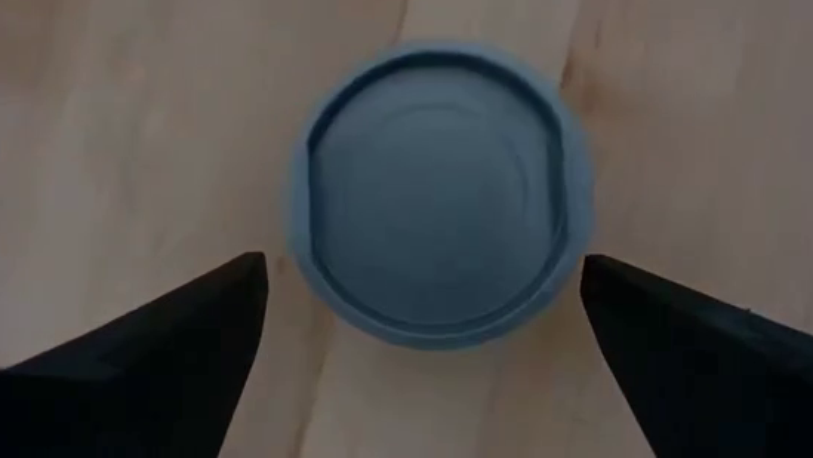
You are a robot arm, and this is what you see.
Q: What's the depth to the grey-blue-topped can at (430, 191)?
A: 10.6 cm
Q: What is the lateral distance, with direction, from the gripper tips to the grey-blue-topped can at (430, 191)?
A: 0.1 cm left
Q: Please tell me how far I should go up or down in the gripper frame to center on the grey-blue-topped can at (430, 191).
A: 2.0 cm up
